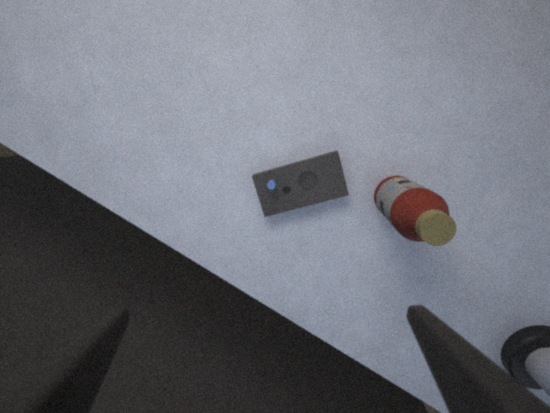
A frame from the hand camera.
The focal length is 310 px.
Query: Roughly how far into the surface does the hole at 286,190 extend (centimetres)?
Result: 0.6
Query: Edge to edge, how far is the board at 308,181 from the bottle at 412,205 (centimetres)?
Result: 3.4
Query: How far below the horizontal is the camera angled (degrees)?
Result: 75
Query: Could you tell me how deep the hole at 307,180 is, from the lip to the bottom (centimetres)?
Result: 0.5
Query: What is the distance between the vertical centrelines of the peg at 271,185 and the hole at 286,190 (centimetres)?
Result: 2.0
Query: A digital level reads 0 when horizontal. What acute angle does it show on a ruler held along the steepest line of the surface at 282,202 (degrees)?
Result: 0
